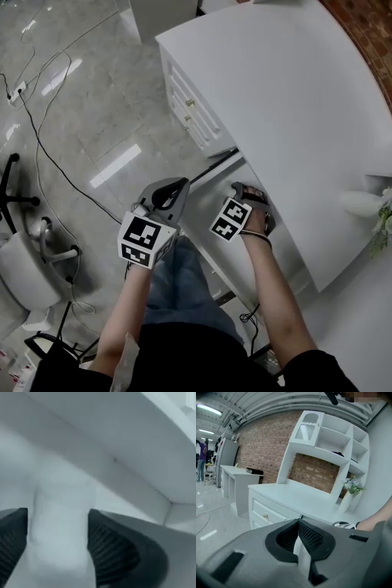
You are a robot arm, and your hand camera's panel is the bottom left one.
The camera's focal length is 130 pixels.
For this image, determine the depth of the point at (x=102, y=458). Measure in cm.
13.6 cm.
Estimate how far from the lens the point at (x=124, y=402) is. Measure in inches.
2.9 in.
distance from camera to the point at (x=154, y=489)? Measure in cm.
16.4 cm.
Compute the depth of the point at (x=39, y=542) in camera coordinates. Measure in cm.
11.2 cm.
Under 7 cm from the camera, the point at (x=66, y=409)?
No.
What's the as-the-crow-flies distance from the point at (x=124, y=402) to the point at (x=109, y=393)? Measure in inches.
0.4 in.
